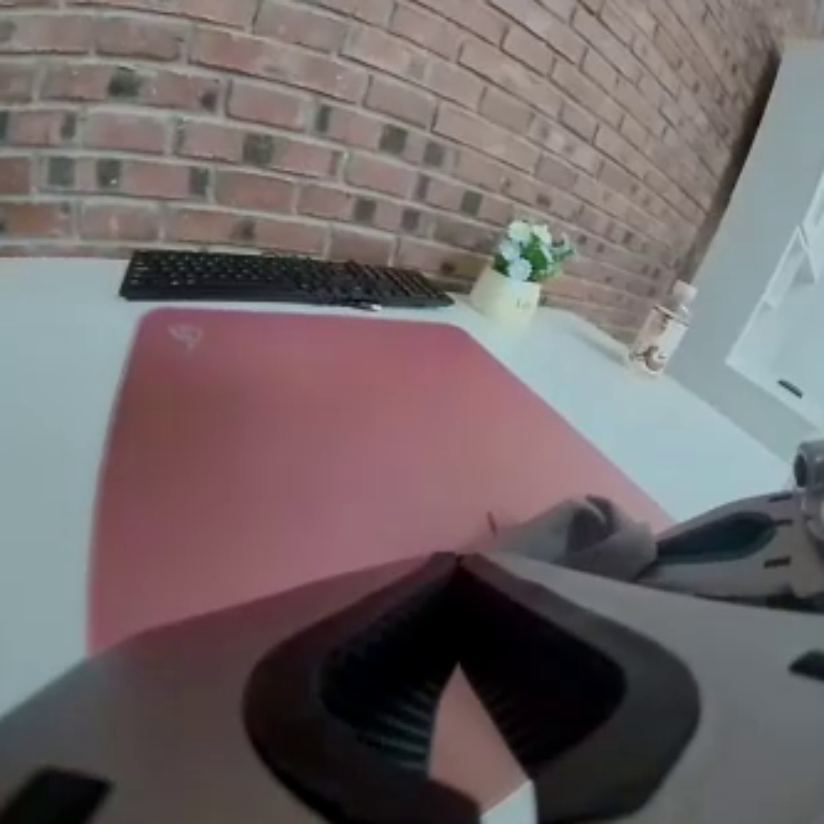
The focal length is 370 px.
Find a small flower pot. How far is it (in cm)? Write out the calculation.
Pixel: (501, 298)
Endpoints: (472, 288), (536, 309)
Size in the image = sqrt((536 - 472)**2 + (309 - 288)**2) = 67 px
Actual size ~ 11.9 cm
Depth = focal length * actual size / size in the image = 370 * 11.9 / 67 = 65.7 cm
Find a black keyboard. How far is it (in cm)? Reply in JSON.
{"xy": [154, 275], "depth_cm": 34.0}
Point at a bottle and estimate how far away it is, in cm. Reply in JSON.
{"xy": [666, 325], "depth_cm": 59.4}
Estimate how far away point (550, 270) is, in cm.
62.7
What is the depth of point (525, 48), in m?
0.52
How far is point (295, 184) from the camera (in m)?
0.48
